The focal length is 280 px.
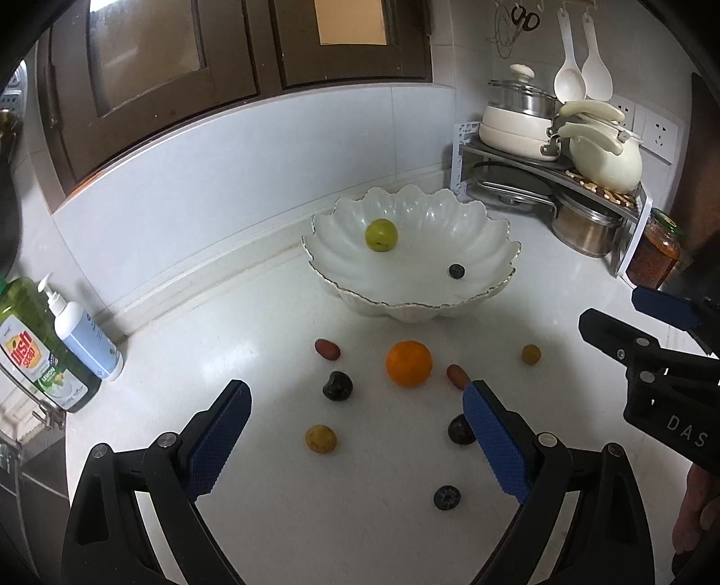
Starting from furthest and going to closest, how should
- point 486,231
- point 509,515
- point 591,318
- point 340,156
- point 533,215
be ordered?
point 533,215 → point 340,156 → point 486,231 → point 509,515 → point 591,318

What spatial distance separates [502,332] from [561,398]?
108mm

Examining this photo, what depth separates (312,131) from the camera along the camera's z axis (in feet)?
1.208

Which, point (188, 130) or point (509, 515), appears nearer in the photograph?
point (509, 515)

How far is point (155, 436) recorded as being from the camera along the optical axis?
0.232 metres

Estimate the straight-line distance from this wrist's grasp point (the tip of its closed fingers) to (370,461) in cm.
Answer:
13.3

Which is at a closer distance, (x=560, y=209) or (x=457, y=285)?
(x=457, y=285)

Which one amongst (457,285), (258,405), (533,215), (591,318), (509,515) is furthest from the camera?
(533,215)

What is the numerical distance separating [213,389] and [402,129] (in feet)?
1.755

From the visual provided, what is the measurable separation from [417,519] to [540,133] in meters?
0.579

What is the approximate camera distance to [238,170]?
344 mm

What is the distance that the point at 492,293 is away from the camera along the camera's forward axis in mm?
268

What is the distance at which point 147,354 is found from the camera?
319 millimetres

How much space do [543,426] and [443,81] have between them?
0.673 metres

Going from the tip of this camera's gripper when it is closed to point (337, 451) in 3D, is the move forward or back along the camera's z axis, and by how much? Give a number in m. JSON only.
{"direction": "forward", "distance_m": 0.094}

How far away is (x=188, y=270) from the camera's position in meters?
0.379

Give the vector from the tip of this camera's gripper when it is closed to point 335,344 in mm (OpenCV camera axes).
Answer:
(-23, 8, 164)

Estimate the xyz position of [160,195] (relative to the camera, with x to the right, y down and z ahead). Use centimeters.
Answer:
(-27.4, -15.3, 29.3)

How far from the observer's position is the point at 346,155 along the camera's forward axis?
42.7cm

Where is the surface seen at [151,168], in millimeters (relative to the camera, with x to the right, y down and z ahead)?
(-277, -185, 263)

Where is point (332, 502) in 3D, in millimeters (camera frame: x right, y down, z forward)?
(-21, 167, 190)

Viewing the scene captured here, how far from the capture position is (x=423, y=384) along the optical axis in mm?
264

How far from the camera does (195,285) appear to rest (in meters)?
0.390

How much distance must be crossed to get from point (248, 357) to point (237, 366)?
0.017 metres

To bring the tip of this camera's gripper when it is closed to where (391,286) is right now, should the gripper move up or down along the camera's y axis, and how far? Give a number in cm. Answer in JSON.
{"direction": "up", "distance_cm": 5.9}

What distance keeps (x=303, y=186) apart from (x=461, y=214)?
26.3 centimetres

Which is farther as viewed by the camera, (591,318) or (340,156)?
(340,156)
